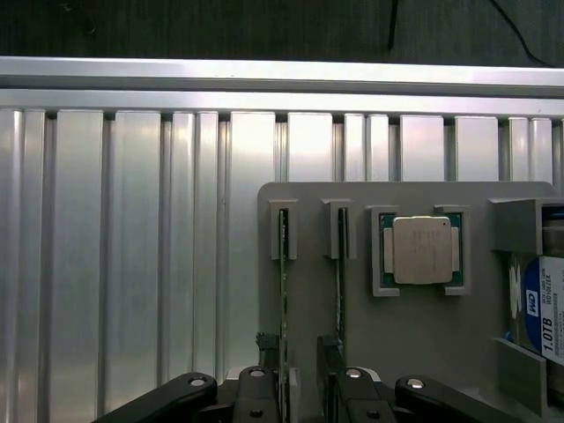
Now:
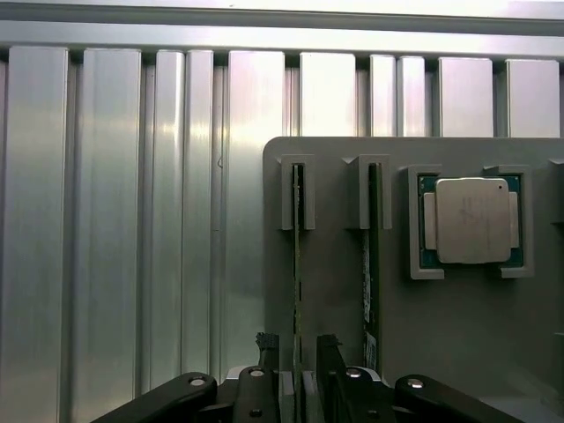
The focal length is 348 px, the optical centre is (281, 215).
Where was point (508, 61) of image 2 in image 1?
[457, 118]
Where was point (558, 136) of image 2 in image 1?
[496, 178]
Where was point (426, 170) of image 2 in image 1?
[385, 210]
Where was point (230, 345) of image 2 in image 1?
[231, 346]
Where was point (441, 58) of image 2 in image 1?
[401, 116]
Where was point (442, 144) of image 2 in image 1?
[401, 188]
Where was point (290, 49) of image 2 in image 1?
[279, 110]
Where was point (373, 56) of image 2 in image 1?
[346, 115]
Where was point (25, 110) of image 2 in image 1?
[69, 159]
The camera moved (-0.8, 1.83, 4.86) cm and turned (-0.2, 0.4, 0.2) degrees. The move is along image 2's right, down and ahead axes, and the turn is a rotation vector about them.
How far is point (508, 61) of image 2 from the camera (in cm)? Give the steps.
Match in image 1: (457, 118)
Lens distortion: small
Without the rotation = (457, 118) rotated by (0.2, -0.4, -0.2) degrees = (454, 116)
Parallax in y = 116 - 61 = 55 px
Pixels from centre = 116 - 215 = -99 px
Depth = (focal length × move down - pixels from centre × move ahead) / parallax = (348 × 1.83 - (-99) × 4.86) / 55 = (636.84 - (-481.14)) / 55 = 1117.98 / 55 = 20.3 cm
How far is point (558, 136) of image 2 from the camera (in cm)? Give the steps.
Match in image 1: (496, 178)
Lens distortion: small
Without the rotation = (496, 178) rotated by (0.2, -0.4, -0.2) degrees = (493, 176)
Parallax in x = 493 - 558 = -65 px
Pixels from centre = 493 - 281 = 212 px
Depth = (focal length × move right - pixels from centre × move ahead) / parallax = (348 × (-0.8) - 212 × 4.86) / (-65) = (-278.4 - 1030.32) / (-65) = -1308.72 / (-65) = 20.1 cm
